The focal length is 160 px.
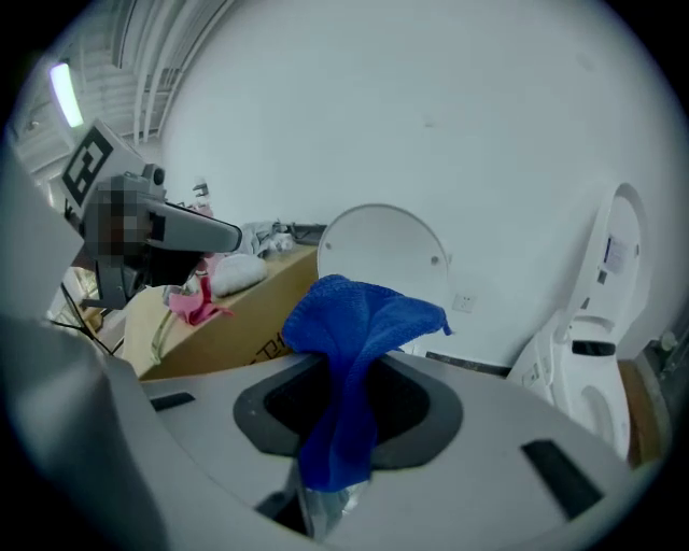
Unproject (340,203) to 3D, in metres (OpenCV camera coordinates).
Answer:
(-0.028, -0.273, 0.631)

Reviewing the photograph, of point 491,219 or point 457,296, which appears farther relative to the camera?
point 457,296

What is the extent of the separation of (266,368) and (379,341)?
0.066m

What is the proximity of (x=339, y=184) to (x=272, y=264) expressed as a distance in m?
0.396

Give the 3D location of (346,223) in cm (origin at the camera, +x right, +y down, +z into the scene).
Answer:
(-0.4, -12.0, 40.0)

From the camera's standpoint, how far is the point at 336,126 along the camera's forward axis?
1.594 feet

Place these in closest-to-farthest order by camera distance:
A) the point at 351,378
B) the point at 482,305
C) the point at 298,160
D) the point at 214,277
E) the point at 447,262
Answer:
the point at 351,378 < the point at 447,262 < the point at 214,277 < the point at 482,305 < the point at 298,160

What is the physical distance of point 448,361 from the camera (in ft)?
2.400

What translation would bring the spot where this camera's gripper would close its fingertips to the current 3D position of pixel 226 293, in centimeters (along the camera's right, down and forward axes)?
(-31.7, 0.7, 26.7)

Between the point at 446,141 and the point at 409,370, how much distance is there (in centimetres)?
59.8

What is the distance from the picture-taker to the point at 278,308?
502 millimetres

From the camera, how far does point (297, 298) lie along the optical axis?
0.580 m

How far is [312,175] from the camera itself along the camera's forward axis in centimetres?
62.6

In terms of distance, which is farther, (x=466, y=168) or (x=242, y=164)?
(x=242, y=164)

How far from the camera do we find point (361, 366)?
0.093 m

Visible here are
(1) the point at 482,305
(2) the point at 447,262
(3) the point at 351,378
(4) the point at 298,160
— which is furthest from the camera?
(4) the point at 298,160

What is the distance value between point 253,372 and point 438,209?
59.5cm

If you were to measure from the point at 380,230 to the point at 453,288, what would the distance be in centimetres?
42.8

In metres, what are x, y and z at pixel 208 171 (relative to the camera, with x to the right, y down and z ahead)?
(-1.176, -0.840, 0.989)

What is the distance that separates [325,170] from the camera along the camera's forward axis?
591 millimetres

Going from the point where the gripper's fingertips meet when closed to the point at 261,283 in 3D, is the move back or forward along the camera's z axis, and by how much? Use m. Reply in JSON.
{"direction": "forward", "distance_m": 0.323}

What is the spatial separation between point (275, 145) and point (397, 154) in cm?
59.0

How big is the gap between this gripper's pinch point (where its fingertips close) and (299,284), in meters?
0.498

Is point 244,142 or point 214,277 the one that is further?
point 244,142

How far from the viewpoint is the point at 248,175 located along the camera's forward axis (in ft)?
2.625

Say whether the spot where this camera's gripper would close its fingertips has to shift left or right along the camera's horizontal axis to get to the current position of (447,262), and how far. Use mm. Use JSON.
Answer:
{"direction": "right", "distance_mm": 223}

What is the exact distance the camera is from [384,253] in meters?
0.385
